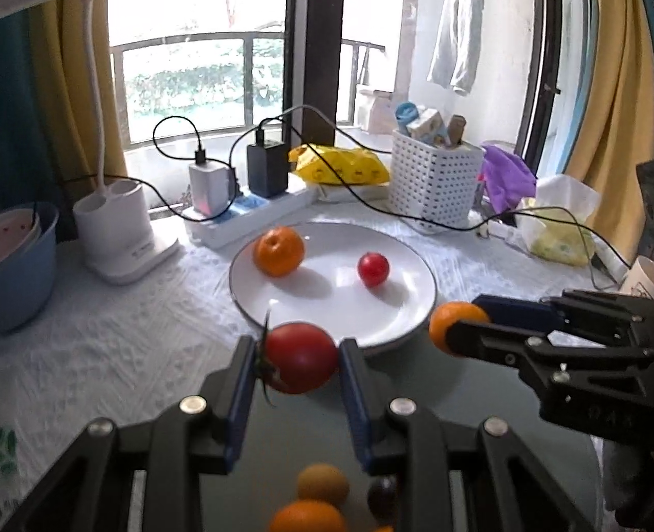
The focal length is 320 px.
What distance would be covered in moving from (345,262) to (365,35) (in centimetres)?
212.6

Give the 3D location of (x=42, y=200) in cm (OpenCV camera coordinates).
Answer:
(-34.3, -8.3, 25.8)

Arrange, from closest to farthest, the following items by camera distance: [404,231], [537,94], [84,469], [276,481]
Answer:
[84,469] < [276,481] < [404,231] < [537,94]

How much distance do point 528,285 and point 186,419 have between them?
37.8 centimetres

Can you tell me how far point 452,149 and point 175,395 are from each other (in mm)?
378

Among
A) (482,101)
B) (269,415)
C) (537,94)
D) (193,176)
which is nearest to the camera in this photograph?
(269,415)

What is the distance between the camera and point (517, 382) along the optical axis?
214 mm

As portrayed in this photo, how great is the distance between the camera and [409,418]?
75 millimetres

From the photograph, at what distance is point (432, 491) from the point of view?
0.162 ft

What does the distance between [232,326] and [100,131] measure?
0.23 m

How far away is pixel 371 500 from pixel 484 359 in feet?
0.31

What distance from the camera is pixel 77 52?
179 millimetres

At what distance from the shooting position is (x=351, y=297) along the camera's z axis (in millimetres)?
278

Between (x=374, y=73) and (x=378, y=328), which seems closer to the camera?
(x=378, y=328)

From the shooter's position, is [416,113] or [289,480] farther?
[416,113]

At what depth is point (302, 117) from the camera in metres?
0.45

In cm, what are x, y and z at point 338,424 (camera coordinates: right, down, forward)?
(0.9, 10.1, 18.3)

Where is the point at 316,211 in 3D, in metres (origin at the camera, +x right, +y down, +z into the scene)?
(-0.014, -0.074, 0.422)

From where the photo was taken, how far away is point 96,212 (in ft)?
0.82

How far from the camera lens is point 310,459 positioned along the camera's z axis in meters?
0.16

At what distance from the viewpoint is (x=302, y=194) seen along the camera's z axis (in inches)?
16.38

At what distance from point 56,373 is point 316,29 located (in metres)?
0.52

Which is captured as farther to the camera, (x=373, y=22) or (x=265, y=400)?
(x=373, y=22)
